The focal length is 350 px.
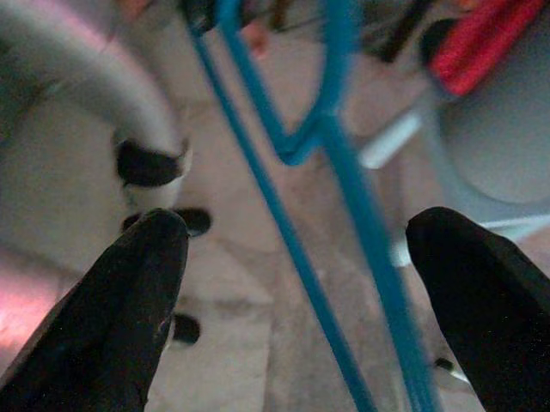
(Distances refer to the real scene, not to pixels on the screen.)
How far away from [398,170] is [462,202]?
33.4 cm

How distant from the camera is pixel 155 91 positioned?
361mm

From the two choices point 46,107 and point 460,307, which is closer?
point 460,307

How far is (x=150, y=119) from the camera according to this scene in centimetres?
37.5

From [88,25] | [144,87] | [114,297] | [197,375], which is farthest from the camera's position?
[197,375]

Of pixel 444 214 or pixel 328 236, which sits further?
pixel 328 236

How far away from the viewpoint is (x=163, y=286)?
0.079 metres

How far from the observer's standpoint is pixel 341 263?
2.619 feet

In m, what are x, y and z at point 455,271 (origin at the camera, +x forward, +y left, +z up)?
(0.078, -0.041, -0.016)

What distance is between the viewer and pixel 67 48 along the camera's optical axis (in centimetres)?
27.6

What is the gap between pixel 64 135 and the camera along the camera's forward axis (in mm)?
855

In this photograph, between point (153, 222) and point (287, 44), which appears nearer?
point (153, 222)

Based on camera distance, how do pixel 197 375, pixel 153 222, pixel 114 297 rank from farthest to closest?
1. pixel 197 375
2. pixel 153 222
3. pixel 114 297

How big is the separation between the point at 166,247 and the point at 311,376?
28.45 inches

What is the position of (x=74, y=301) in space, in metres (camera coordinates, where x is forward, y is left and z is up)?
(0.061, 0.036, -0.018)

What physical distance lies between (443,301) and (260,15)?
1070 mm

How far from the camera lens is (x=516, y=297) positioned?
6.3 cm

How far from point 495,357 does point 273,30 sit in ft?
3.431

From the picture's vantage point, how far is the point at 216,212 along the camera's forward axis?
2.592 feet

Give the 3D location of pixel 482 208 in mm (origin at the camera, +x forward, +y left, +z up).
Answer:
(575, -342, -11)

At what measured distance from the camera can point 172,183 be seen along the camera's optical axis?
463 mm

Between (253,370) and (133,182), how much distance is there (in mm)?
465
